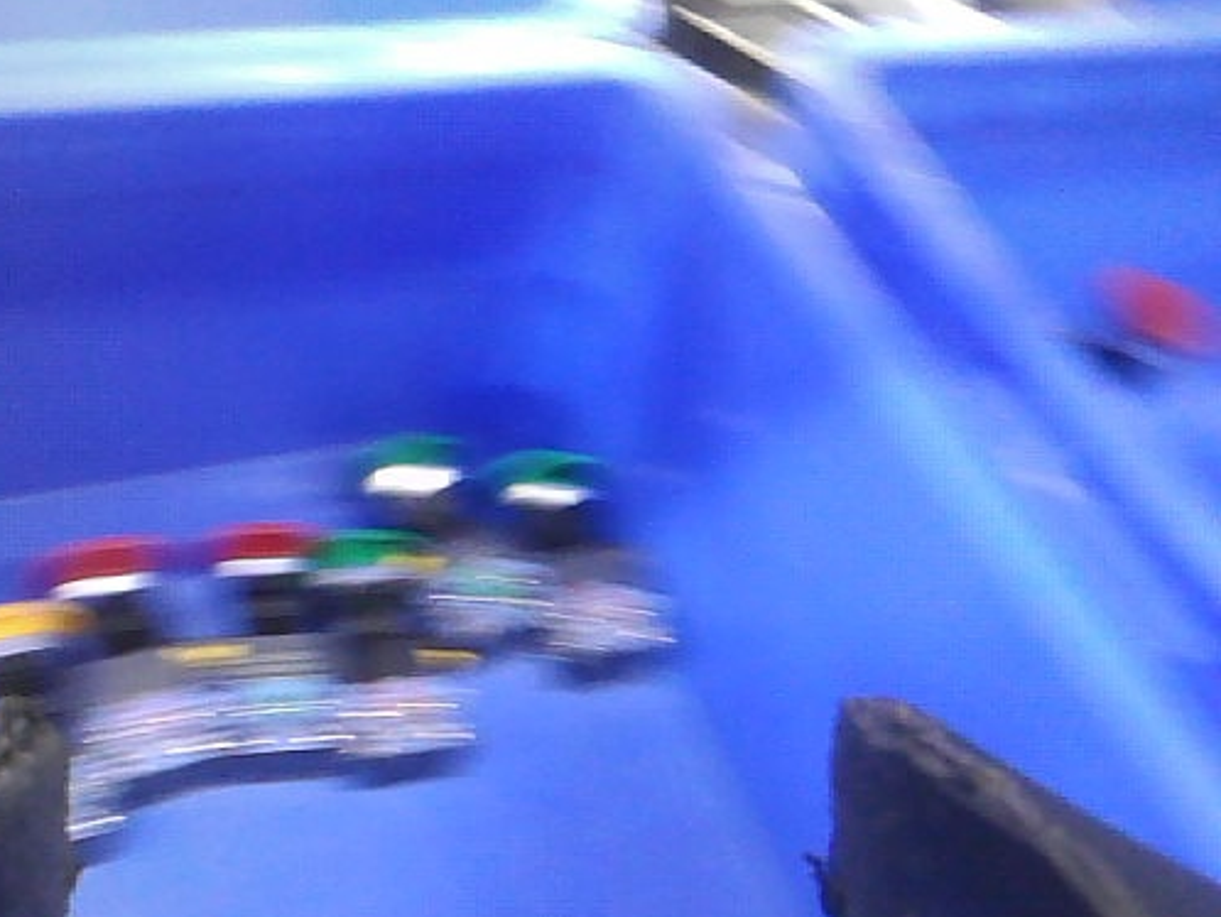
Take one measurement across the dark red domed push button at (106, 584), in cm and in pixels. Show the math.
Actual size ≈ 3.4 cm
Opposite edges: (106, 538), (106, 648)
Size in pixels = 648 - 538 = 110 px
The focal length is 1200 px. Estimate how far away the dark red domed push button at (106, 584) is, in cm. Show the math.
Distance from the camera = focal length · actual size / size in pixels = 1200 · 3.4 / 110 = 37.1 cm
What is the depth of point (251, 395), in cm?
40.8
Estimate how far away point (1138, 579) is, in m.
0.29
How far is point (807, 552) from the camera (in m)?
0.33
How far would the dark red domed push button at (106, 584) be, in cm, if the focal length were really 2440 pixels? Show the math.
Distance from the camera = focal length · actual size / size in pixels = 2440 · 3.4 / 110 = 75.4 cm
